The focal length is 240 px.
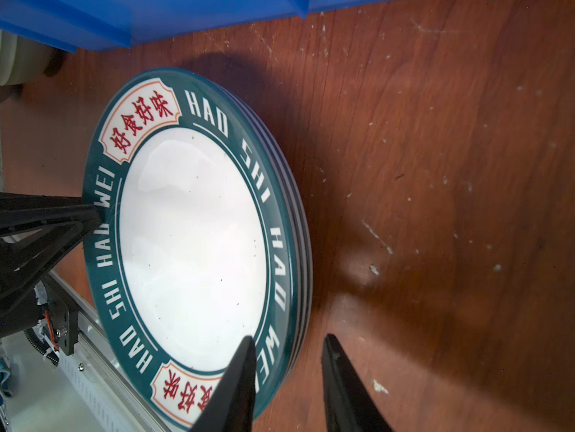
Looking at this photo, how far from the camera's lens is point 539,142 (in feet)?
0.28

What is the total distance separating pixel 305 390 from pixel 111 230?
18.7 cm

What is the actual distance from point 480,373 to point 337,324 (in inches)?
2.42

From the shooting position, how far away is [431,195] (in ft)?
0.34

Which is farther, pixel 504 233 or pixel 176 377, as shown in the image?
pixel 176 377

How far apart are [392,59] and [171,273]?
0.594 ft

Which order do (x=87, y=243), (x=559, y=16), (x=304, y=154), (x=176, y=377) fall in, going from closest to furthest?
(x=559, y=16), (x=304, y=154), (x=176, y=377), (x=87, y=243)

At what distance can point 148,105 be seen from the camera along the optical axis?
0.492 ft

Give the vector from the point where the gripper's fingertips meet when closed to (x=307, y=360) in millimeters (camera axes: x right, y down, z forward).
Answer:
(12, 30, 48)

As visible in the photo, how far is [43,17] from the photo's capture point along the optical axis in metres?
0.16

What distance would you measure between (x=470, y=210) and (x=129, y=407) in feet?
1.15

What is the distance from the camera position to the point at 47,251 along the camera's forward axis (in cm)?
18.5

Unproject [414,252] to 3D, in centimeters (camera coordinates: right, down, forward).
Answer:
(5.7, 1.5, 10.8)

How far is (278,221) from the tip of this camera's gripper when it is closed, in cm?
4.7

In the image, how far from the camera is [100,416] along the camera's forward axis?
0.991 feet

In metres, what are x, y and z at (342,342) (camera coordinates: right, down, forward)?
(0.029, 0.063, 0.130)

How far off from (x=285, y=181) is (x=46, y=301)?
436 millimetres

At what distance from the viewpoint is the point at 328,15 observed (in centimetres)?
11.7

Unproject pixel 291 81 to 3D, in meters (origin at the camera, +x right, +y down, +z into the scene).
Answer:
(0.002, -0.069, 0.131)

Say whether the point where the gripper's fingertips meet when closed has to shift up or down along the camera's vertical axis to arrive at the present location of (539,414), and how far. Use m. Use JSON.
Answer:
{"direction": "down", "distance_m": 0.021}

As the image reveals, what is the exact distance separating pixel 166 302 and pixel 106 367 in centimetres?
19.2

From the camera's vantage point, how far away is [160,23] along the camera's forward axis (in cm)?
15.6

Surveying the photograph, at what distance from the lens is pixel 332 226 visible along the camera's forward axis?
127 millimetres

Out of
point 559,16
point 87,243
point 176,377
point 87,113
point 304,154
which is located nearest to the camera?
point 559,16

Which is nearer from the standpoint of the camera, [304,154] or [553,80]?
[553,80]

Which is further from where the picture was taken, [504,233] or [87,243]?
[87,243]

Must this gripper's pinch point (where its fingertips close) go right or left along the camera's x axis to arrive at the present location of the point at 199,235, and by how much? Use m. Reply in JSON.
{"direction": "left", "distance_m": 0.056}
